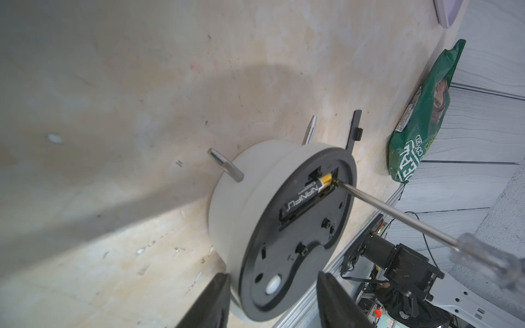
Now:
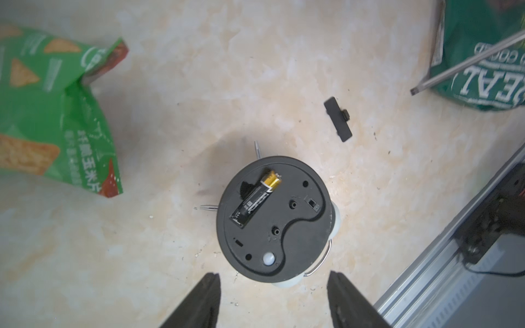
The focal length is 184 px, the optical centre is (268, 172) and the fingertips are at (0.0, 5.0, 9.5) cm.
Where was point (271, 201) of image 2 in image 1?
[316, 211]
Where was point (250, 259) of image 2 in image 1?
[259, 281]
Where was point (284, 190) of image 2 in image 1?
[329, 203]
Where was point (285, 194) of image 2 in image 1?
[327, 209]
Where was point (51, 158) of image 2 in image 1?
out of view
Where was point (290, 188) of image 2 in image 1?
[332, 204]
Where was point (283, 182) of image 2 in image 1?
[333, 194]
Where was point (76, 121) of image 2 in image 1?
out of view
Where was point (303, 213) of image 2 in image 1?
[323, 236]
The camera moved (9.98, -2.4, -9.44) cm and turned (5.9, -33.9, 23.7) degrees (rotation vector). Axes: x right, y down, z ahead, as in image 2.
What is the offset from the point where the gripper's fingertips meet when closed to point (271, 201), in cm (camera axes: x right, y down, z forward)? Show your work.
In image 1: (316, 211)
Lens distortion: small
With the camera's turn undone = (316, 211) rotated by (-5.9, 33.9, -23.7) degrees = (504, 190)
Shift in x = 504 - 271 = 233 px
Pixels from centre = 504 - 268 = 236 px
Depth = (focal length × move right - pixels from centre × move ahead) / shift = (184 × 9.98 - 236 × (-9.44)) / 233 = (1836.32 - (-2227.84)) / 233 = 4064.16 / 233 = 17.4 cm
Right of the camera ≈ 0.4 cm
Down from the camera ≈ 2.5 cm
Offset = (right, down, depth) - fingertips = (0.4, 2.5, 17.4) - (0.0, 5.0, 9.5) = (0.4, -2.5, 7.9) cm
Between the fingers? no
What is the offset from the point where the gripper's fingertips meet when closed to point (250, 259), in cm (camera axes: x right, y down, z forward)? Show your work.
In image 1: (259, 281)
Lens distortion: small
With the camera's turn undone = (259, 281) rotated by (-5.9, 33.9, -23.7) degrees = (453, 308)
Shift in x = 453 - 250 = 203 px
Pixels from centre = 453 - 268 = 185 px
Depth = (focal length × move right - pixels from centre × move ahead) / shift = (184 × 9.98 - 185 × (-9.44)) / 203 = (1836.32 - (-1746.4)) / 203 = 3582.72 / 203 = 17.6 cm
Right of the camera ≈ -1.7 cm
Down from the camera ≈ 7.8 cm
Offset = (right, down, depth) - fingertips = (-1.7, 7.8, 17.6) - (0.0, 5.0, 9.5) = (-1.7, 2.8, 8.1) cm
Between the fingers? no
